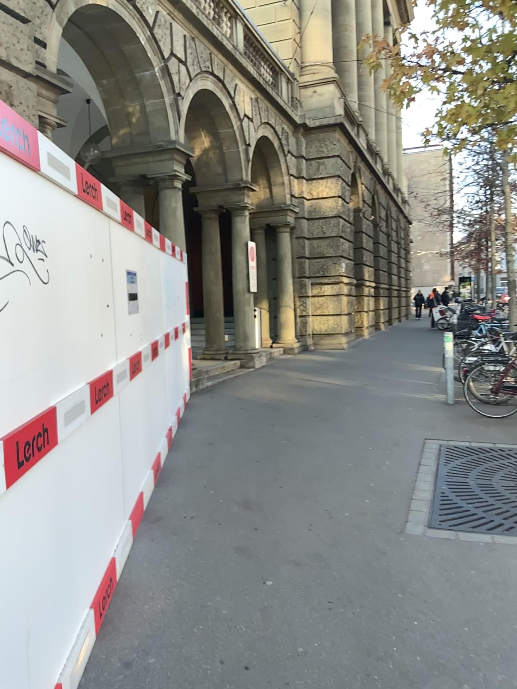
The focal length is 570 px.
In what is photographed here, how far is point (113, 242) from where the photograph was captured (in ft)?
10.9

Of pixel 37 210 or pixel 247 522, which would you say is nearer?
pixel 37 210

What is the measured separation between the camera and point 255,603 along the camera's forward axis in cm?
283

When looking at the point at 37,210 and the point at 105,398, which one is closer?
the point at 37,210

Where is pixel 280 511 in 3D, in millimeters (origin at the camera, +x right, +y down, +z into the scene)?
(157, 1205, 3969)

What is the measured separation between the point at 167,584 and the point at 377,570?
3.72ft

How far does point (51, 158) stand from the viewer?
7.00ft

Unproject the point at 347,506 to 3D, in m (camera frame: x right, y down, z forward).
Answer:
(0.63, 1.19, 4.05)

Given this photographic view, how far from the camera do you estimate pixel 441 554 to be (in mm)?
3312

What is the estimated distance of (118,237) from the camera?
137 inches

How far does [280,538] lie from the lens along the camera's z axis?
3553 millimetres

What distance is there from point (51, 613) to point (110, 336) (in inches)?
58.6

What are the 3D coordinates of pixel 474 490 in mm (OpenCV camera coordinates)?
(1634, 1154, 4336)

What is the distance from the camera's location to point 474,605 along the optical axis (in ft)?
9.07

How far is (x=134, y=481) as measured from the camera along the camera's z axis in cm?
399

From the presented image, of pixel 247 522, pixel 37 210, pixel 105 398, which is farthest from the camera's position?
pixel 247 522

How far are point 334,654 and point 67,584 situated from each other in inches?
45.0

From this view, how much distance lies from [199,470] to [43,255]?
316 cm

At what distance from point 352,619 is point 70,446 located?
1.53m

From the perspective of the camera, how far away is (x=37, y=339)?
196 centimetres

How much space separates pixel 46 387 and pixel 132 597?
4.67ft

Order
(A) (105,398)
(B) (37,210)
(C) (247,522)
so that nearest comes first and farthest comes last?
(B) (37,210)
(A) (105,398)
(C) (247,522)
